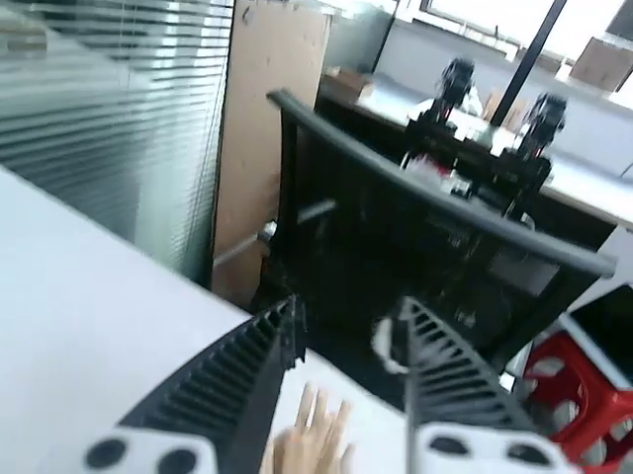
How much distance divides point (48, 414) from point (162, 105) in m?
0.774

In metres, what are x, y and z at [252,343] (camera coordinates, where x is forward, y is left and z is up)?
(0.110, 0.018, -0.026)

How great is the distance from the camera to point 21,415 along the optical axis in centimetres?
34.3

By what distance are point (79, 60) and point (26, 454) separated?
69.9 cm

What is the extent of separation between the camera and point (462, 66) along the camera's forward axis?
116.2 cm

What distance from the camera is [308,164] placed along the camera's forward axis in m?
0.625

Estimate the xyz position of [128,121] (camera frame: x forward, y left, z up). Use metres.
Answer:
(0.930, 0.410, 0.240)

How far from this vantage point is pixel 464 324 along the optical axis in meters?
0.597

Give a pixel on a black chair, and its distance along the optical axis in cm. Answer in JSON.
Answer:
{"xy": [435, 227], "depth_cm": 53.5}

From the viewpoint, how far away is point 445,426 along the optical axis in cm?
8.1

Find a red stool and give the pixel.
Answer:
(574, 396)

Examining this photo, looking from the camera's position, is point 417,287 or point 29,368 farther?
point 417,287

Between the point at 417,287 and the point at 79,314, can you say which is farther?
the point at 417,287

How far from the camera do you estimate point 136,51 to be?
0.870m

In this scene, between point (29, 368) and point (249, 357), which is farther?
point (29, 368)

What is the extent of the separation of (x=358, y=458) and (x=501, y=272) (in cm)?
26.8

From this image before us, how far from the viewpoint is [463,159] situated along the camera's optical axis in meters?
1.204

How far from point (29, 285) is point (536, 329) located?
56.7cm

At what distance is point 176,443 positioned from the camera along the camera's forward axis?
74 millimetres
